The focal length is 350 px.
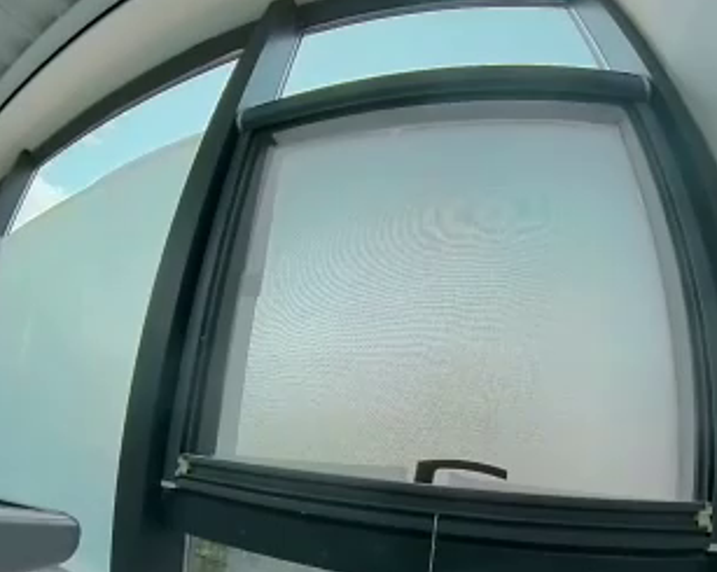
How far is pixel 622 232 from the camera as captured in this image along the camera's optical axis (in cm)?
56.4

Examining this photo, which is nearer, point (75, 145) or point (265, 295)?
point (265, 295)

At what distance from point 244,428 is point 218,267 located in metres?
0.304

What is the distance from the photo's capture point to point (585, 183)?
0.630 metres

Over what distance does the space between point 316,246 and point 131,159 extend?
854 mm

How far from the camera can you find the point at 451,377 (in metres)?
0.515

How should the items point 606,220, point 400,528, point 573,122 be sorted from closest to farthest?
point 400,528 → point 606,220 → point 573,122

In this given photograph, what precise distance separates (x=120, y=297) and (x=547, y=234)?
929 mm

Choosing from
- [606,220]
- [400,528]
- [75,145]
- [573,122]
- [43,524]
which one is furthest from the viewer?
[75,145]

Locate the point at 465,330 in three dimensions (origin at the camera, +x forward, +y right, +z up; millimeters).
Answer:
(546, 168, -64)

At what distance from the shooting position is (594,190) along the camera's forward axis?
618mm

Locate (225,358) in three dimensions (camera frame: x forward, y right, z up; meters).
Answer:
(0.621, -0.247, -0.125)

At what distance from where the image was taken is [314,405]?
1.792ft

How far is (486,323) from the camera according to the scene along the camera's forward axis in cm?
54.4

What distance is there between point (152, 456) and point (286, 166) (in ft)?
2.225

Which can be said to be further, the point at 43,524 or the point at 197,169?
the point at 197,169

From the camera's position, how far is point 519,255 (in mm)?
587

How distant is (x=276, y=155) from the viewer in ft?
2.846

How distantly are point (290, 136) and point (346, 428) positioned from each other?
0.674 metres

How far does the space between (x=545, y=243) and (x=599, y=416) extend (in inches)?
11.58

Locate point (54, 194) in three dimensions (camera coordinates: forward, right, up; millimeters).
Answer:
(1285, -1264, 488)

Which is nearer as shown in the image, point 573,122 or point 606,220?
point 606,220

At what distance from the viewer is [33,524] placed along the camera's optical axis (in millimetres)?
86
